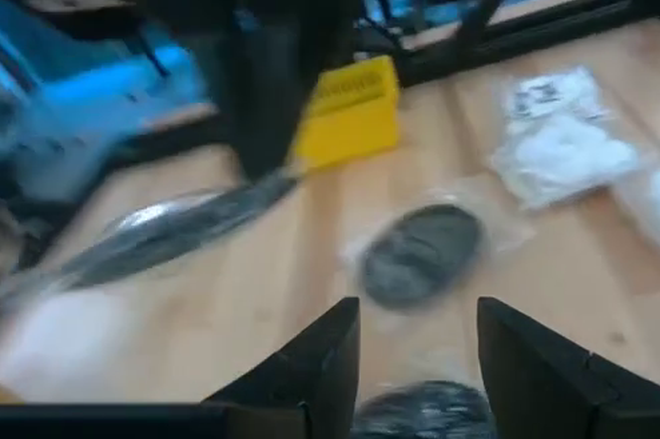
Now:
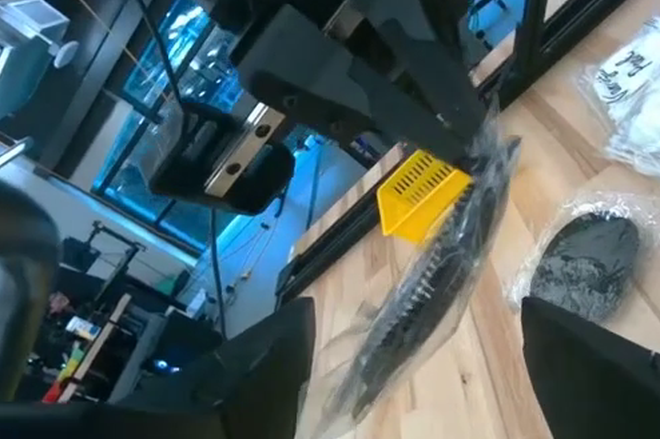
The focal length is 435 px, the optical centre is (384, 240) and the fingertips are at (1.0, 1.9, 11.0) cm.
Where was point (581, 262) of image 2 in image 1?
[421, 245]
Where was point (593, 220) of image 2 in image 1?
[450, 212]
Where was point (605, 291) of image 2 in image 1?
[431, 280]
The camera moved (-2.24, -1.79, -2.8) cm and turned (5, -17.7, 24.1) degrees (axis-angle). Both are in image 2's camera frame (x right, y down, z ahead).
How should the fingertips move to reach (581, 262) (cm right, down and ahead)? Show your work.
Match in image 1: (421, 245)
Lens distortion: small
Without the rotation = (421, 245) rotated by (-5, 17.7, -24.1) degrees = (568, 238)
Shift in y = 238 - 262 = -24 px
Pixels from centre = 238 - 240 = -2 px
Depth = (focal length * move down - pixels from centre * move ahead) / shift = (435 * (-1.79) - (-2) * (-2.8)) / (-24) = (-778.65 - 5.6) / (-24) = -784.25 / (-24) = 32.7 cm
Right of the camera = (x - centre x) * depth / focal length = (581 - 384) * 32.7 / 435 = 14.8 cm
Down from the camera = (y - centre y) * depth / focal length = (262 - 240) * 32.7 / 435 = 1.7 cm
Offset = (right, down, depth) - fingertips = (14.8, 1.7, 32.7) - (1.0, 1.9, 11.0) = (13.8, -0.2, 21.7) cm
Between the fingers? no
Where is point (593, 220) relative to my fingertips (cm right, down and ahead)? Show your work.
Match in image 1: (450, 212)
Lens distortion: small
Without the rotation = (450, 212) rotated by (-5, 17.7, -24.1) degrees = (583, 192)
Shift in y = 192 - 220 = -28 px
Pixels from centre = 192 - 240 = -48 px
Depth = (focal length * move down - pixels from centre * move ahead) / shift = (435 * (-1.79) - (-48) * (-2.8)) / (-28) = (-778.65 - 134.4) / (-28) = -913.05 / (-28) = 32.6 cm
Right of the camera = (x - centre x) * depth / focal length = (593 - 384) * 32.6 / 435 = 15.7 cm
Down from the camera = (y - centre y) * depth / focal length = (220 - 240) * 32.6 / 435 = -1.5 cm
Offset = (right, down, depth) - fingertips = (15.7, -1.5, 32.6) - (1.0, 1.9, 11.0) = (14.7, -3.4, 21.6) cm
Between the fingers? no
